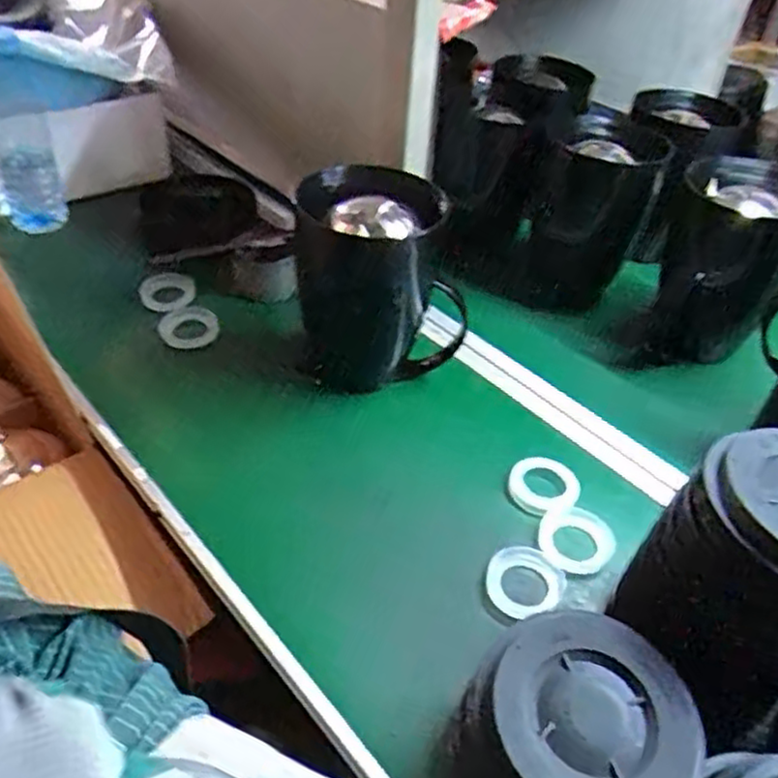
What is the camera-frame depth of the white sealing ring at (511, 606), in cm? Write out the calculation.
Edges: (484, 582), (566, 582)
Physical span across the line of sight ≈ 6.3 cm
Span in the image = 566 − 484 = 82 px
Focal length ≈ 710 px
Distance = focal length × physical span / span in the image = 710 × 6.3 / 82 = 54.5 cm
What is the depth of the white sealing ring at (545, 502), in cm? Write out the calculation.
Edges: (506, 486), (580, 486)
Physical span across the line of sight ≈ 6.3 cm
Span in the image = 580 − 506 = 74 px
Distance = focal length × physical span / span in the image = 710 × 6.3 / 74 = 60.4 cm
